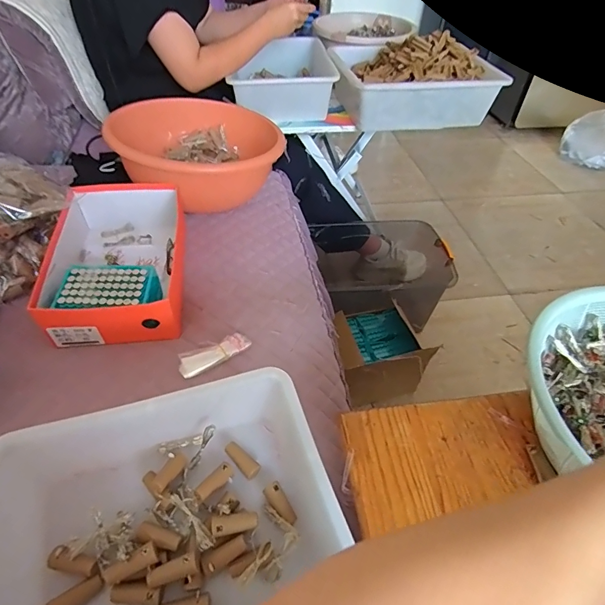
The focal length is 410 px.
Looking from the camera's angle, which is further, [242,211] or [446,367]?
[446,367]

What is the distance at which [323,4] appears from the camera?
207.2cm

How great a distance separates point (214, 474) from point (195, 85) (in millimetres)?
897

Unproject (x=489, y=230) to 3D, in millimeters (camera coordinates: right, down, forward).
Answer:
(759, -292, 1643)

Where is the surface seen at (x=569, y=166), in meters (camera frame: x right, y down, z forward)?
(1.297, -0.658, 1.966)

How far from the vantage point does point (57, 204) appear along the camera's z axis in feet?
2.27

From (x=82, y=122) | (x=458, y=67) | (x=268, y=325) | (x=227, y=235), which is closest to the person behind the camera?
(x=268, y=325)

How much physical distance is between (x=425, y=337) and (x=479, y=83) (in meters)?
0.70

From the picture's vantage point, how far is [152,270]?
64.8 cm

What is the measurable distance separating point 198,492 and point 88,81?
3.506 ft

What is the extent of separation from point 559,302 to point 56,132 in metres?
1.15

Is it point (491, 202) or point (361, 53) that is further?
point (491, 202)

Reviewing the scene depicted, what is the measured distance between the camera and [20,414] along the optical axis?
0.55 m

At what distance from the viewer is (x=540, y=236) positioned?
5.218 ft

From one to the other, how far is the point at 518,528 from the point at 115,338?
1.982 feet

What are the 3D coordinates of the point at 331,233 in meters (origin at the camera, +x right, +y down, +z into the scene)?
(0.090, -0.215, 1.257)

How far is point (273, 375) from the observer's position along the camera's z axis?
19.87 inches

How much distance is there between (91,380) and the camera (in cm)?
59.1

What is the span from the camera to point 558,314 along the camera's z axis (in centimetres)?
48.5

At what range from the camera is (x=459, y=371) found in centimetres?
115.7

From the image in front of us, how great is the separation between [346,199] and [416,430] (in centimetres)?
92.9

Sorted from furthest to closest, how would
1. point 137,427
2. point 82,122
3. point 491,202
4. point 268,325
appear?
1. point 491,202
2. point 82,122
3. point 268,325
4. point 137,427
